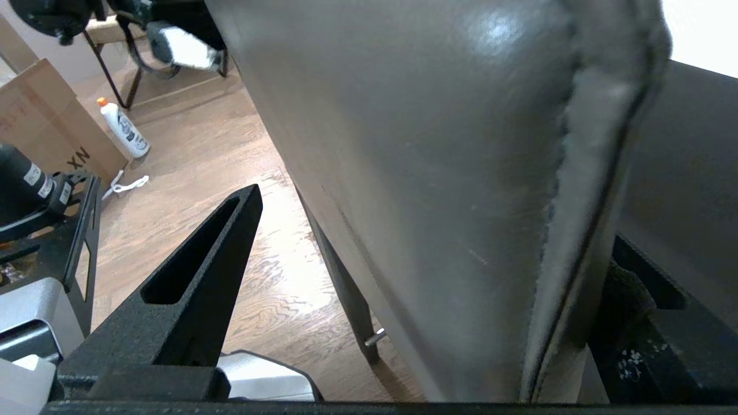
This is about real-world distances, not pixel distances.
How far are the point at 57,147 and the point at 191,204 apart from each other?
447 millimetres

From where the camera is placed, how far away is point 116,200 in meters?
1.301

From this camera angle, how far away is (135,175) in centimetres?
139.0

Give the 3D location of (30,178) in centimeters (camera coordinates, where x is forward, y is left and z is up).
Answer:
(39.3, 36.1, 3.2)

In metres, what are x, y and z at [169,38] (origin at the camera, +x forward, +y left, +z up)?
(0.379, 0.206, 0.174)

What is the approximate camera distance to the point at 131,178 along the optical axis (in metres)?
1.380

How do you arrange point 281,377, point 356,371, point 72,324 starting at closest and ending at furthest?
point 72,324 < point 281,377 < point 356,371

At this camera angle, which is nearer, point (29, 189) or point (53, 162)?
point (29, 189)

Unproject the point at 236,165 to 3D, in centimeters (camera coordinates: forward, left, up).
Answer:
(139.3, 50.2, 16.1)

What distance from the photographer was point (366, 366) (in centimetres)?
78.4

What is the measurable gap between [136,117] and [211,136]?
534 mm

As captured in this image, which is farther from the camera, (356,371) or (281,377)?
(356,371)

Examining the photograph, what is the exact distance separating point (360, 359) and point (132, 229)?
2.847 feet

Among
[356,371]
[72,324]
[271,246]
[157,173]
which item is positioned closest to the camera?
[72,324]

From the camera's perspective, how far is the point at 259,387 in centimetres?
53.4

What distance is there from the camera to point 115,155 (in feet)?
4.575

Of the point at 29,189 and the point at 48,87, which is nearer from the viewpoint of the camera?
the point at 29,189

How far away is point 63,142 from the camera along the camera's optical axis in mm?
1198

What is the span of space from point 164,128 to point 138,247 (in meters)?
0.748

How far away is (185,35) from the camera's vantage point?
383 mm

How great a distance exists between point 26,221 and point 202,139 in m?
1.250

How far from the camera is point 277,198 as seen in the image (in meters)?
1.213

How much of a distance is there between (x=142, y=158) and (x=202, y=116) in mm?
358
